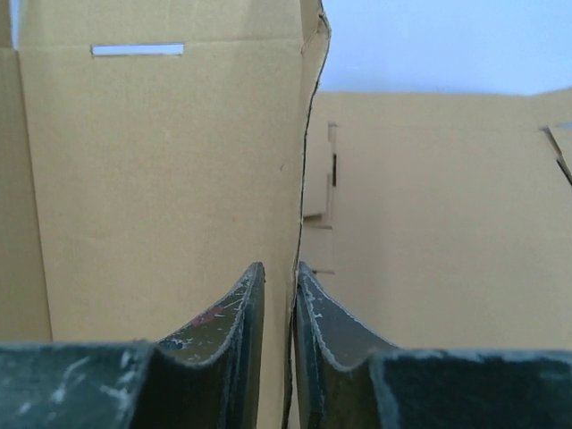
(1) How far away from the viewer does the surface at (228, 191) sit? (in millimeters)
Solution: 210 millimeters
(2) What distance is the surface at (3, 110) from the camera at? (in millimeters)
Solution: 214 millimeters
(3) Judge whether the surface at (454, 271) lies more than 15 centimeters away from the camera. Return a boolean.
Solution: true
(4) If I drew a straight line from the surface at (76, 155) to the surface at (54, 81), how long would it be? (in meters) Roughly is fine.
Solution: 0.04 meters
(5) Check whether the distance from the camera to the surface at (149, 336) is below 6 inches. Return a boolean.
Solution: false
